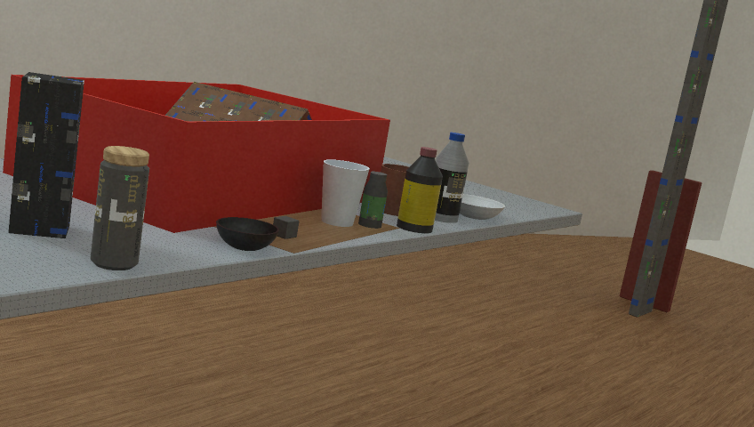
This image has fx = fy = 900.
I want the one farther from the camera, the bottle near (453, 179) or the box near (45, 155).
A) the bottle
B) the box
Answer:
A
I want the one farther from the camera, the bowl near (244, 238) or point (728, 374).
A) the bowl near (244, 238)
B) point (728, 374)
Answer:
B
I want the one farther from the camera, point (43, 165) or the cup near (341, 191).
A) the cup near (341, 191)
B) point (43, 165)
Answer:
A
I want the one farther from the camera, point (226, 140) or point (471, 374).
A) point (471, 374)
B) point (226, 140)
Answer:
A
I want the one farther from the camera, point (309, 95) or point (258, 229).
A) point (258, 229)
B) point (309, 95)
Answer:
B
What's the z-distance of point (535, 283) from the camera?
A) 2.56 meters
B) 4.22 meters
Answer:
B
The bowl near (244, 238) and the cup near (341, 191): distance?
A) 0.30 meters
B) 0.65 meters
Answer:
A
